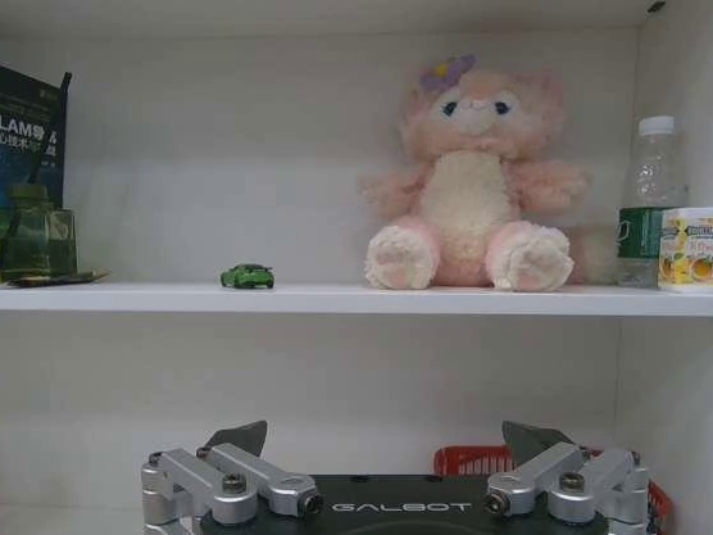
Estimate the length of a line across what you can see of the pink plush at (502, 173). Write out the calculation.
Real size ≈ 20.5 cm
Edges: (395, 171), (585, 175)
Size in pixels = √((585 − 395)² + (175 − 171)²) = 190 px
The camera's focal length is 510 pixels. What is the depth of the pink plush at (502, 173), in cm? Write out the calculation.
Distance = focal length × real size ÷ size in pixels = 510 × 20.5 ÷ 190 = 55.0 cm
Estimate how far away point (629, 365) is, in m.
0.655
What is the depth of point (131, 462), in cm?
74.5
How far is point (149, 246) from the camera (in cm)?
70.5
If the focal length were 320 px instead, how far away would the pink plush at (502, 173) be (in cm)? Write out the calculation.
Distance = focal length × real size ÷ size in pixels = 320 × 20.5 ÷ 190 = 34.5 cm
